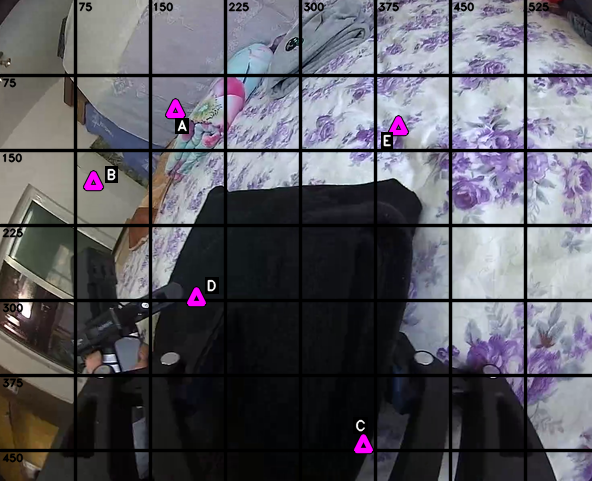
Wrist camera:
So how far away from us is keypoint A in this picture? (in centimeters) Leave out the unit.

98.5

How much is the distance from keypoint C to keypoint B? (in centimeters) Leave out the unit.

218.3

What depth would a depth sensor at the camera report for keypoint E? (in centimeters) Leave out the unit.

15.0

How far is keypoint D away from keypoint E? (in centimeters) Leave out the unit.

20.8

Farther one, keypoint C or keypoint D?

keypoint D

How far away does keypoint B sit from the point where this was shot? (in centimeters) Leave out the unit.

142.4

